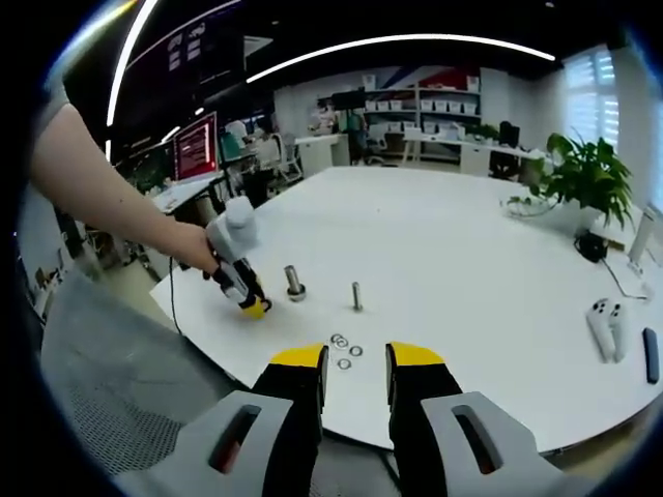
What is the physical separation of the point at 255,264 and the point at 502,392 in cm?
54.7

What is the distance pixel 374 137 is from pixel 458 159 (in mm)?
2102

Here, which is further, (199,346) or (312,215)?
(312,215)

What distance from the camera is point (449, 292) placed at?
360mm

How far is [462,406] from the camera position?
2.03 inches

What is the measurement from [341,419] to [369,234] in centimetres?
43.2

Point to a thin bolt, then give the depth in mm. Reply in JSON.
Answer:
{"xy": [356, 295], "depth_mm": 335}

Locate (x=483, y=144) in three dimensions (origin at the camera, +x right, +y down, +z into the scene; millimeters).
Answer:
(2007, -1548, 2519)

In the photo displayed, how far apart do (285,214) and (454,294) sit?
0.588 metres

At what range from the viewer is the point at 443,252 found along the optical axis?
461 millimetres

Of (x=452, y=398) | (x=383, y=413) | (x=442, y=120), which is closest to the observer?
(x=452, y=398)

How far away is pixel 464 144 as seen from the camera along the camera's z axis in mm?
2349

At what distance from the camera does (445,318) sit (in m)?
0.315

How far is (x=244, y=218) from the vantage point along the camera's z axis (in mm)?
251

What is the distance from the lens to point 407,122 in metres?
4.686

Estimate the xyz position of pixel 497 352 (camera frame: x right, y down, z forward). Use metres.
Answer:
(0.221, 0.152, 0.240)

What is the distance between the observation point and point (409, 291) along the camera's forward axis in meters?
0.375

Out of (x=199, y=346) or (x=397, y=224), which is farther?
(x=397, y=224)
